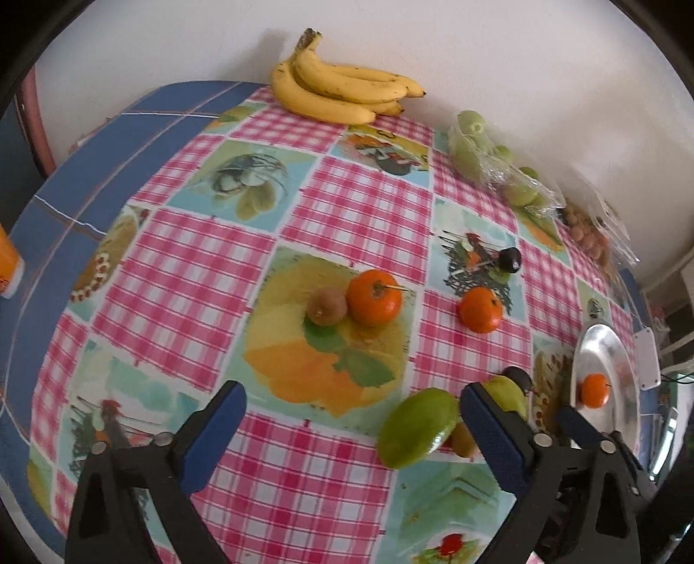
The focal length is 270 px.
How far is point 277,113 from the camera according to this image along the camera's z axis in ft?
0.955

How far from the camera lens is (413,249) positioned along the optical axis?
22.8cm

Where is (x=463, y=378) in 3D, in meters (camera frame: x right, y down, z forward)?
(0.086, 0.056, 0.187)

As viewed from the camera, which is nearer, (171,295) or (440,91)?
(171,295)

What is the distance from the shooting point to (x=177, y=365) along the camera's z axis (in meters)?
0.144

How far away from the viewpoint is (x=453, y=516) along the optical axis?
13.8cm

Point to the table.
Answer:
(143, 117)

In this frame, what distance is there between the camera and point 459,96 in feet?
0.988

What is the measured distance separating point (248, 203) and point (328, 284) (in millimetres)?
105

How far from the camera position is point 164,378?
138mm

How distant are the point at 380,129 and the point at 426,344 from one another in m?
0.308

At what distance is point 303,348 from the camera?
0.561ft

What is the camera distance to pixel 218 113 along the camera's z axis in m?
0.270

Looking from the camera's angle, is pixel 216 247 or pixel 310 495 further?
pixel 216 247

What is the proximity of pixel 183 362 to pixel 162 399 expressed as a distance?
0.099ft

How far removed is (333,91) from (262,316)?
0.301 meters

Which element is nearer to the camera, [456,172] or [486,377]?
[486,377]

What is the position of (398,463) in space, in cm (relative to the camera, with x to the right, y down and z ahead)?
(2.7, 9.1, 13.2)
